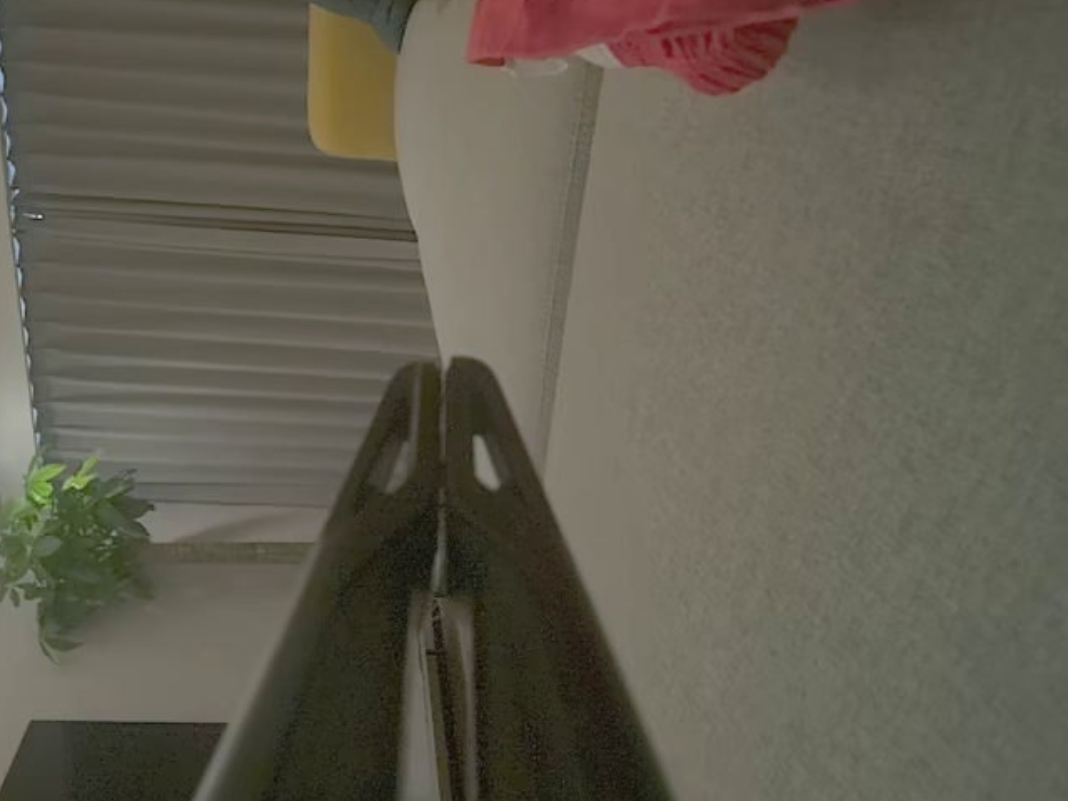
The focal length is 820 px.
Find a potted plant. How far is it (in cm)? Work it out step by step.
Position in the image: (67, 548)
Opposite edges: (25, 481), (110, 605)
Size in the image = √((110 − 25)² + (605 − 481)²) = 150 px
Actual size ≈ 67.6 cm
Distance = focal length × actual size / size in the image = 820 × 67.6 / 150 = 369.5 cm
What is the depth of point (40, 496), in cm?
367.0
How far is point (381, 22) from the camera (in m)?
2.430
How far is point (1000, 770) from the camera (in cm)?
14.7
